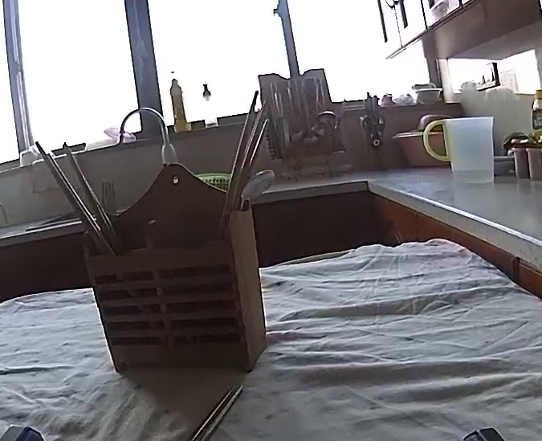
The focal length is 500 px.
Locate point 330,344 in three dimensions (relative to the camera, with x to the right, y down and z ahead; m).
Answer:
(0.051, 0.105, 0.413)

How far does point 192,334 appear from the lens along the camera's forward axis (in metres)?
0.397

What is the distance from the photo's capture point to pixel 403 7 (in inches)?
60.83

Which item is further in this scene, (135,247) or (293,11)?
(293,11)

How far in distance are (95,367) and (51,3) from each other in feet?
6.764

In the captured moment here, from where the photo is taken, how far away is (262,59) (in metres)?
1.992

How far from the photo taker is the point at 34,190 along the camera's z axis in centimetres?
189.8

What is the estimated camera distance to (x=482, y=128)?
3.368 ft

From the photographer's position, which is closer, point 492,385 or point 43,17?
point 492,385

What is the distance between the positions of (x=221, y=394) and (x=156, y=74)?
1834 millimetres

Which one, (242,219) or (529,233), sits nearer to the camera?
(242,219)

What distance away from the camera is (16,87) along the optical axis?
1965 mm

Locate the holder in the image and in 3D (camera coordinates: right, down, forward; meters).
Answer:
[177,290], at (-0.076, 0.056, 0.394)

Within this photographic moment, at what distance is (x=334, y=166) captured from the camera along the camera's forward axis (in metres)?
1.768

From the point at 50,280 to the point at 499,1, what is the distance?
157.2cm

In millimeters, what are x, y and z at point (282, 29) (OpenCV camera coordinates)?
(52, -806, 1975)

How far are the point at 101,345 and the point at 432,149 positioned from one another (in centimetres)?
94.6

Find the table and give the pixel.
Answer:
(400, 378)

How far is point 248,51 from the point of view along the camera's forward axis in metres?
1.987
